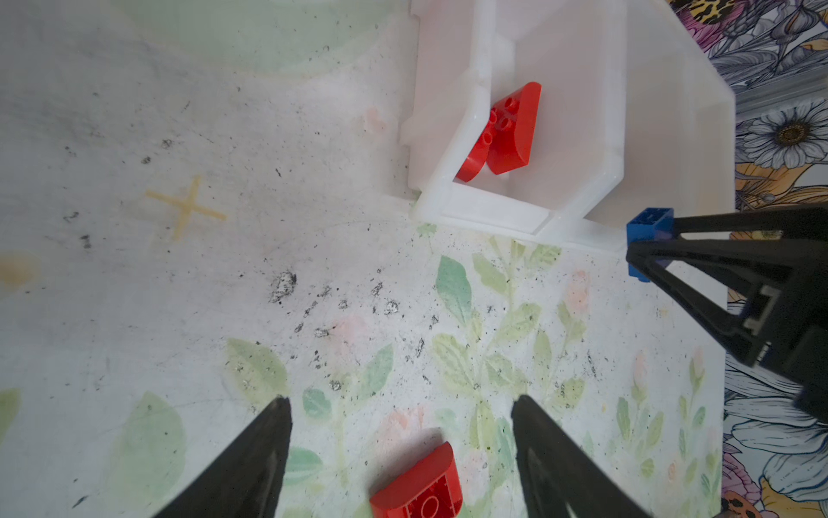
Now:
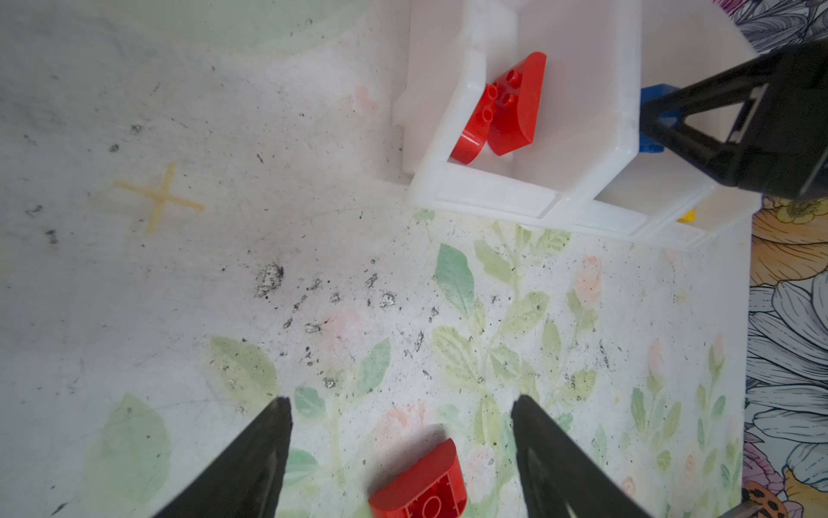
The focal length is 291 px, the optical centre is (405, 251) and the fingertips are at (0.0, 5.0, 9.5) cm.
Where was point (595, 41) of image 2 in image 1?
[586, 75]
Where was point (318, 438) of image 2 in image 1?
[324, 438]
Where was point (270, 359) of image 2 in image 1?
[282, 362]
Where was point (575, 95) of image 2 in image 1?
[567, 122]
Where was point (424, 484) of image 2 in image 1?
[422, 484]
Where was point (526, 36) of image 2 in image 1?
[523, 64]
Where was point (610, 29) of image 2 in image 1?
[599, 66]
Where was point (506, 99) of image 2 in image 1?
[504, 124]
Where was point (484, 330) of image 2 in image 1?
[480, 339]
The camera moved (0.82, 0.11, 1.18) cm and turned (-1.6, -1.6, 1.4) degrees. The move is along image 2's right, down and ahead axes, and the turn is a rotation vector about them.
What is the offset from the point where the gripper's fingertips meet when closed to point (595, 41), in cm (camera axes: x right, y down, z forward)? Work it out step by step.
Same point in image 1: (586, 75)
Lens distortion: small
With the camera's turn undone = (586, 75) rotated by (1.6, 1.6, -1.4) degrees = (596, 56)
Parallax in y = 56 − 41 = 15 px
Pixels from centre = 56 − 251 = -195 px
Depth = (focal length × move down − pixels from centre × move ahead) ÷ parallax = (291 × 0.11 − (-195) × 1.18) ÷ 15 = (32.01 − (-230.1)) ÷ 15 = 262.11 ÷ 15 = 17.5 cm
Right of the camera ≈ 11.5 cm
Down from the camera ≈ -11.8 cm
From the fingertips = (right, down, depth) − fingertips = (11.5, -11.8, 17.5) − (0.0, 5.0, 9.5) = (11.5, -16.8, 8.0) cm
If I closed now, would that point be between the fingertips? no
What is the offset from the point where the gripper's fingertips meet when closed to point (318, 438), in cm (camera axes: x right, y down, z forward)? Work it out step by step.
Same point in image 1: (324, 438)
Lens distortion: small
With the camera's turn undone = (324, 438) rotated by (1.6, 1.6, -1.4) degrees = (338, 427)
Parallax in x = 338 − 318 = 20 px
Pixels from centre = 338 − 405 = -67 px
Depth = (focal length × move right − pixels from centre × move ahead) ÷ parallax = (291 × 0.82 − (-67) × 1.18) ÷ 20 = (238.62 − (-79.06)) ÷ 20 = 317.68 ÷ 20 = 15.9 cm
Right of the camera ≈ -4.7 cm
Down from the camera ≈ 9.6 cm
From the fingertips = (right, down, depth) − fingertips = (-4.7, 9.6, 15.9) − (0.0, 5.0, 9.5) = (-4.7, 4.6, 6.4) cm
If I closed now, would that point be between the fingertips? no
